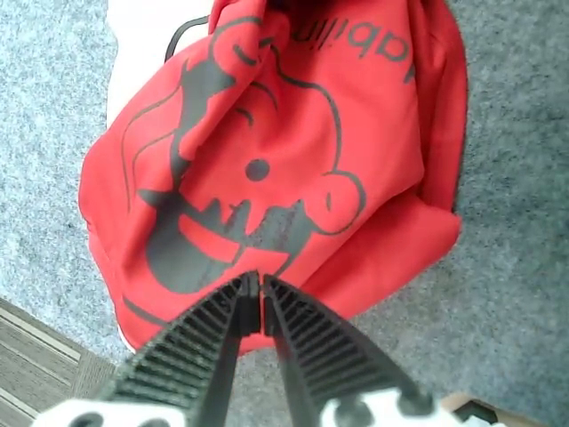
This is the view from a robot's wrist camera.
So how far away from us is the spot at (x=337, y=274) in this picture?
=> 0.178 m.
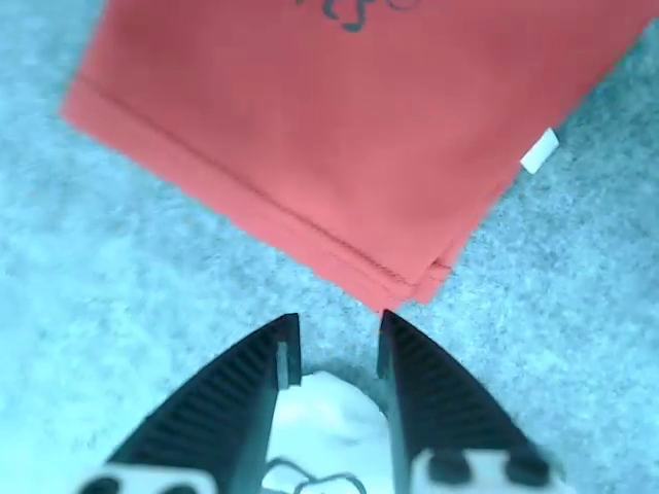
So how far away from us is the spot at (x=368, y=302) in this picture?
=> 0.200 m.
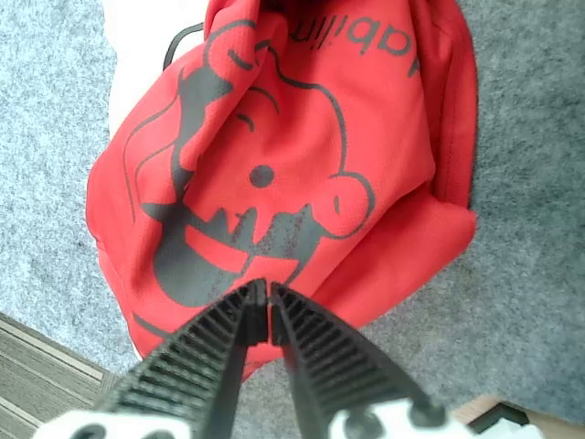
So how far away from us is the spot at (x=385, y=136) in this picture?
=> 0.166 m.
